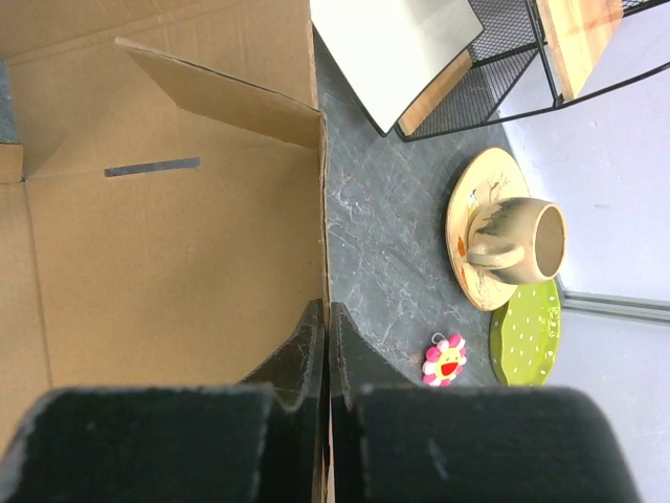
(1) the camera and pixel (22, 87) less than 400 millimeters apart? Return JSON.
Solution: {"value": true}
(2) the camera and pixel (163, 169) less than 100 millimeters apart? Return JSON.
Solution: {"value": false}
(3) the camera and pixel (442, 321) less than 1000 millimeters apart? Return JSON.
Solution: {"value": true}
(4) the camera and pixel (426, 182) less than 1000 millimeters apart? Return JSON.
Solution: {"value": true}
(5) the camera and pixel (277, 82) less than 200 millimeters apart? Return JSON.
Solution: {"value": true}
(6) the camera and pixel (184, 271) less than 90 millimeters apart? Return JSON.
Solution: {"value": false}
